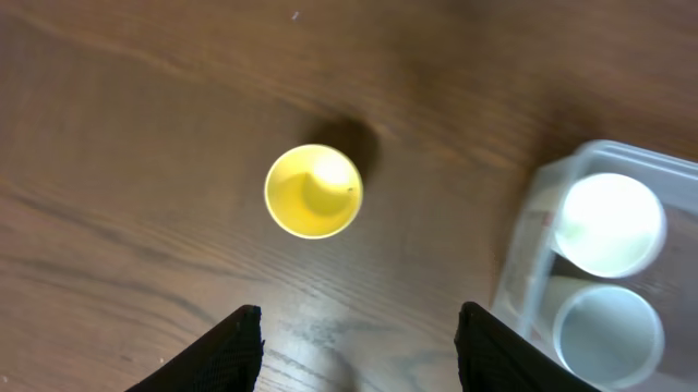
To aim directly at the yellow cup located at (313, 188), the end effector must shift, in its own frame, down.
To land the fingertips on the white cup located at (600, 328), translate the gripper 20.2 cm to the right, 14.9 cm down and 13.8 cm forward.
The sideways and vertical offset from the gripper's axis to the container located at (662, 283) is 30.7 cm to the right and 15.6 cm down.
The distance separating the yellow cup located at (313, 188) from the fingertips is 27.7 cm.
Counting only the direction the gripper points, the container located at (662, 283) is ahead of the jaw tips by 20.3 cm.
